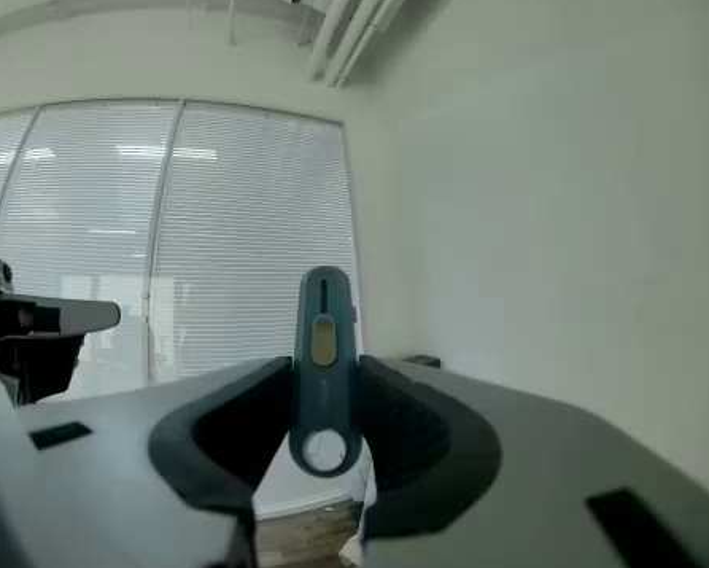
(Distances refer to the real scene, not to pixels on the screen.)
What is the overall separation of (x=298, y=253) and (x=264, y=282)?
22.2 centimetres

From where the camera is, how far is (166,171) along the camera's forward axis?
0.883m

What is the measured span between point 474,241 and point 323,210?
30.50 inches

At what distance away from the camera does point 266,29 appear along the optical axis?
1.144 m

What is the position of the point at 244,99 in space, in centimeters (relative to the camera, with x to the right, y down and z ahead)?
(-64.1, -107.9, 106.7)

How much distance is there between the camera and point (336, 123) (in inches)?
53.02

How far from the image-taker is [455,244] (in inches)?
41.83

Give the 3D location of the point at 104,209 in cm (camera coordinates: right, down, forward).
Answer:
(-117.5, -30.7, 74.3)

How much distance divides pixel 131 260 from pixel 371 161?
4.762 ft

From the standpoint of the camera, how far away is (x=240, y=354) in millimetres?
1027

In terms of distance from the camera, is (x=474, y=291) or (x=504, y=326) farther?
(x=474, y=291)

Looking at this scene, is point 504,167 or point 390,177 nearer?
point 504,167

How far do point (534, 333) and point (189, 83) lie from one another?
2099 millimetres

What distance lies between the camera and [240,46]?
3.471 ft

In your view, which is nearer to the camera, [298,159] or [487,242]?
[487,242]

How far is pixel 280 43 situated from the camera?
1.190 meters

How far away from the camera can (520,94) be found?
646 mm

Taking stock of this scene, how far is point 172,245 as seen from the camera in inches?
35.79

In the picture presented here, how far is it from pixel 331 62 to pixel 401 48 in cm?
48.5

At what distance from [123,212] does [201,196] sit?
1.293 ft

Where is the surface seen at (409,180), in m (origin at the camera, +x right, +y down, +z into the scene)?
(0.326, -0.583, 1.288)
